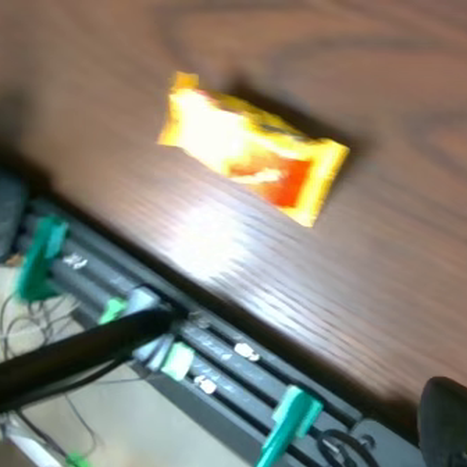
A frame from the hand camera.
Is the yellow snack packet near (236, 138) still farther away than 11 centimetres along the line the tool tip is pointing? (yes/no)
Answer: Yes.
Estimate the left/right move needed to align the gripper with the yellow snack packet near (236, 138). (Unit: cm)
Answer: Right 2.4 centimetres.
